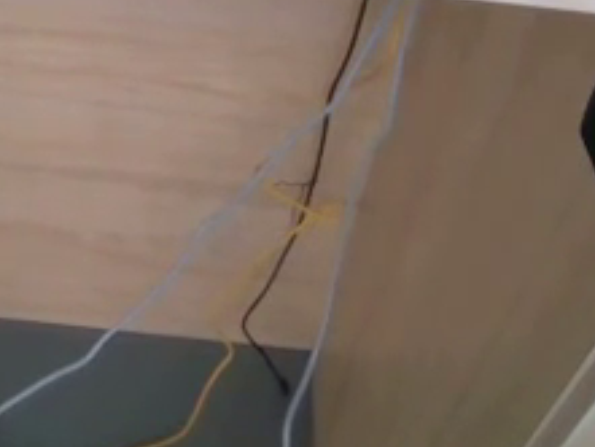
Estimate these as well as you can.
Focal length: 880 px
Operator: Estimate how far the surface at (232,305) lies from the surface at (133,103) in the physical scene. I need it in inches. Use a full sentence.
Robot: distance from the surface at (133,103) to the surface at (232,305) is roughly 14.0 in
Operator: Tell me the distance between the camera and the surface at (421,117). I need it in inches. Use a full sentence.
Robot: The distance between the camera and the surface at (421,117) comes out to 31.3 in.
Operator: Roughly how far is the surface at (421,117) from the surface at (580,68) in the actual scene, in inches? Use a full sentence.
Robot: The actual distance between the surface at (421,117) and the surface at (580,68) is close to 11.2 in.
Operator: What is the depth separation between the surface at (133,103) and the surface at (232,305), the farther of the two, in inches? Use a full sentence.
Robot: Along the optical axis, the surface at (232,305) is offset behind the surface at (133,103) by 10.0 in.
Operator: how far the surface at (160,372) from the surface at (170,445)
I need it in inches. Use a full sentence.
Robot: Going straight from the surface at (160,372) to the surface at (170,445) covers 3.9 in.
